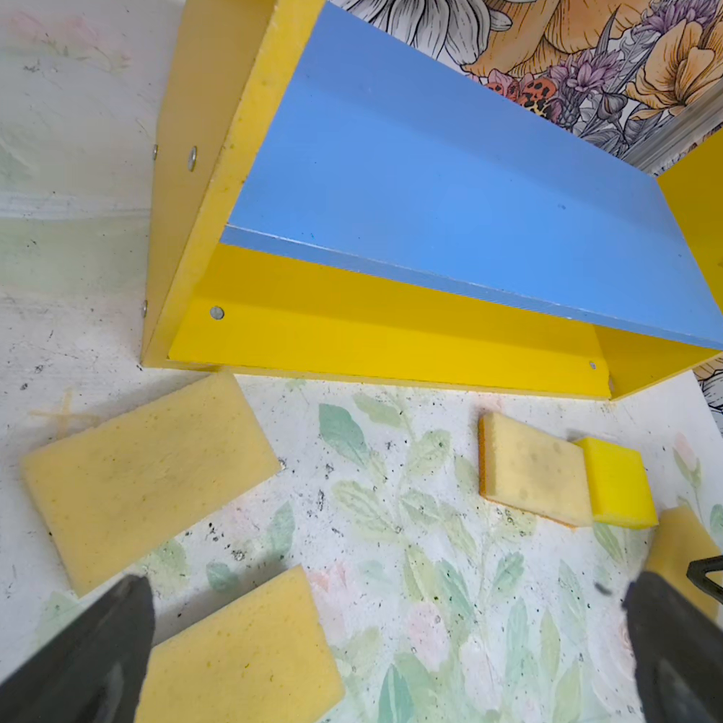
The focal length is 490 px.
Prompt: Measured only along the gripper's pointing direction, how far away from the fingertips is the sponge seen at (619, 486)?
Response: 294 mm

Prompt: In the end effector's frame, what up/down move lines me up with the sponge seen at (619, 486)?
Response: down 253 mm

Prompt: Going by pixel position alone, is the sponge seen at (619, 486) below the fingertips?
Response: no

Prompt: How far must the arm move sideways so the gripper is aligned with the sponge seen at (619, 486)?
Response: right 225 mm

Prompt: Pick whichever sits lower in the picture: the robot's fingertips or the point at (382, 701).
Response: the point at (382, 701)

